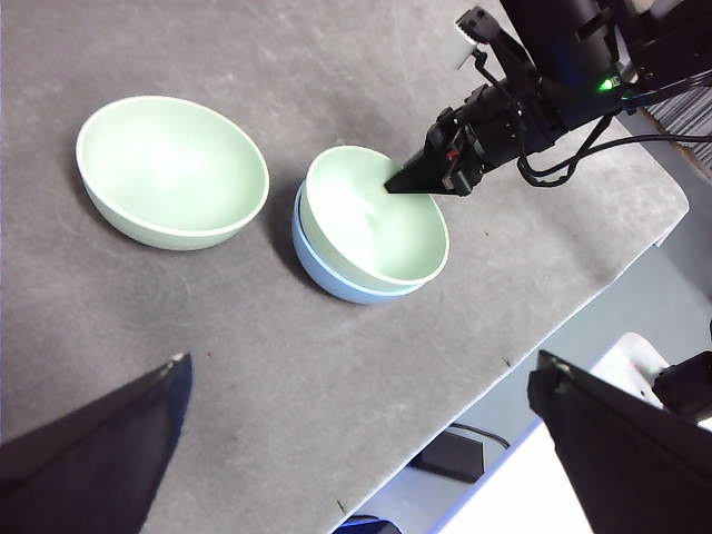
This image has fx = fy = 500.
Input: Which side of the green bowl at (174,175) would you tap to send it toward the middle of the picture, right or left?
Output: Left.
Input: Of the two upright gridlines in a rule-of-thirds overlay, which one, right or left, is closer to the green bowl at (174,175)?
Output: Left.
